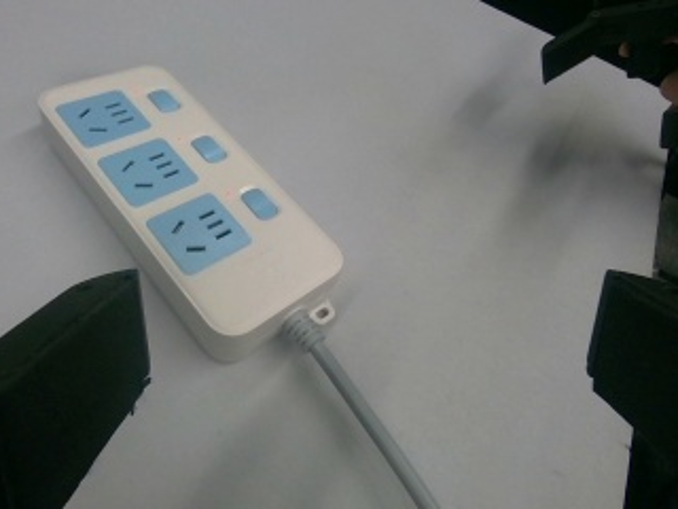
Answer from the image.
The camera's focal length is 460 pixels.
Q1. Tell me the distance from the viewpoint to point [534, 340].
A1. Maybe 25.0cm.

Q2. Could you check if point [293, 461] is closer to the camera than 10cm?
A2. No

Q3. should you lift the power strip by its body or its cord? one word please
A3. body

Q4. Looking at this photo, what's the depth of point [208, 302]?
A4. Close to 18.1cm.

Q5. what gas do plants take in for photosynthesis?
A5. carbon dioxide

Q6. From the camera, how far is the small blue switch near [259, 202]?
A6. Around 21.9cm.

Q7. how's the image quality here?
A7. it's a bit dim and soft, with some grain.

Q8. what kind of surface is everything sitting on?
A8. a plain, pale grey-white surface

